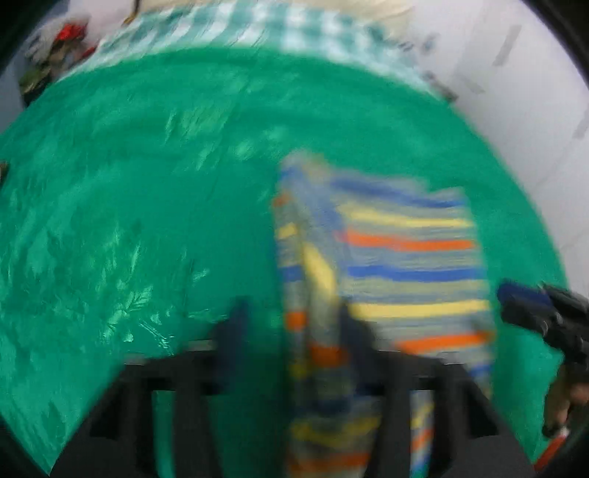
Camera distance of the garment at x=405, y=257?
The estimated depth of the garment at x=405, y=257 from the camera is 15 centimetres.
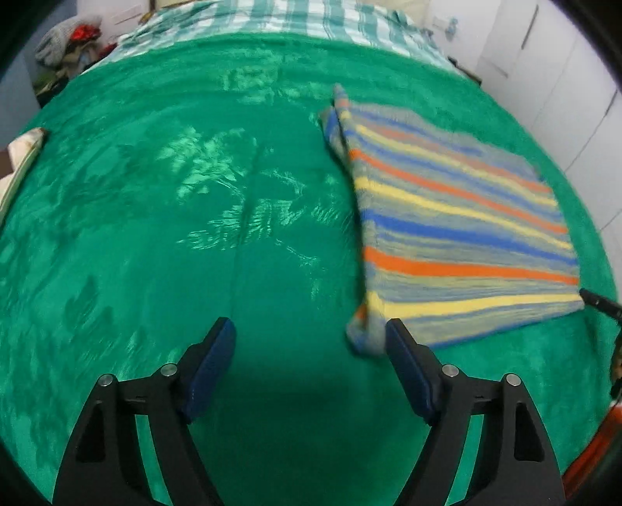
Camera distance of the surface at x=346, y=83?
The estimated depth of the surface at x=346, y=83 from the camera is 24 centimetres.
